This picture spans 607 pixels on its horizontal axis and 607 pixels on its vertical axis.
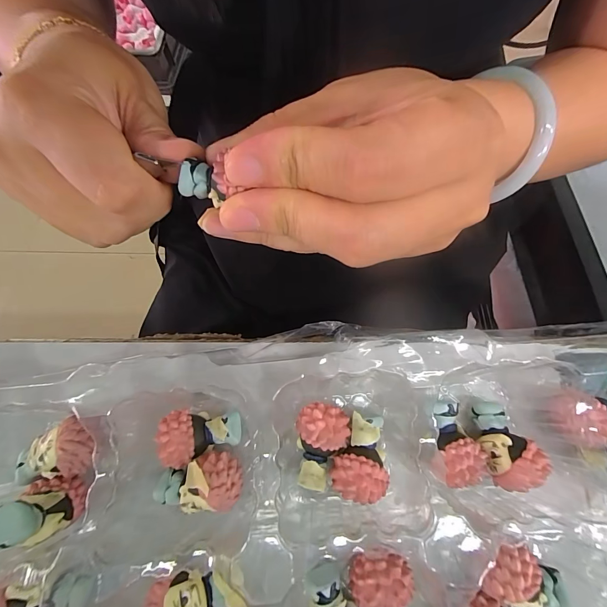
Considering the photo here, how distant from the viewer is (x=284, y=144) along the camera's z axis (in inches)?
3.17

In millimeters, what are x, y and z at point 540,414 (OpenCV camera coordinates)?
(92, 43, 125)

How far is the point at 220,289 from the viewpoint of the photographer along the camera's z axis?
310 mm

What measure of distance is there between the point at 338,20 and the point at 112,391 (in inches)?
7.60

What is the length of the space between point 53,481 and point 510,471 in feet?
0.511

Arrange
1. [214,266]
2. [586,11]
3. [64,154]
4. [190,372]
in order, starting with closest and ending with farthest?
[64,154] → [190,372] → [586,11] → [214,266]

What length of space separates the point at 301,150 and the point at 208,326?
24.7 cm

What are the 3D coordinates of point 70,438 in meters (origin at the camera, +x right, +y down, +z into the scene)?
(-0.081, 0.047, 0.114)

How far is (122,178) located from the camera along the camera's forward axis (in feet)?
0.329

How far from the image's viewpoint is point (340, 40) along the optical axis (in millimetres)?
152

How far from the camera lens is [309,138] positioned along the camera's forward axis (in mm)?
78

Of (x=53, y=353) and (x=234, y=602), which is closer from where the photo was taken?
(x=234, y=602)

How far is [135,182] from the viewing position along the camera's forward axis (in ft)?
0.336

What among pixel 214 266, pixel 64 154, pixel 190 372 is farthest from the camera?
pixel 214 266

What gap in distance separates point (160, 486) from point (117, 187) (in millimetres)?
103

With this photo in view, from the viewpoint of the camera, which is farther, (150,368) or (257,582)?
(150,368)

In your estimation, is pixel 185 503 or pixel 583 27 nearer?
pixel 185 503

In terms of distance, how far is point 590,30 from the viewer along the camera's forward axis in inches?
6.78

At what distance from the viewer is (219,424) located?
11.8 cm

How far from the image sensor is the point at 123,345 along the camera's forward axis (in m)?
0.147

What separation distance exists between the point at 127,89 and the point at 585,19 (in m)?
0.235

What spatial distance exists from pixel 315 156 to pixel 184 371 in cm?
10.6

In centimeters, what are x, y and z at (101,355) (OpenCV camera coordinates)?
(-9.1, 2.3, 14.6)
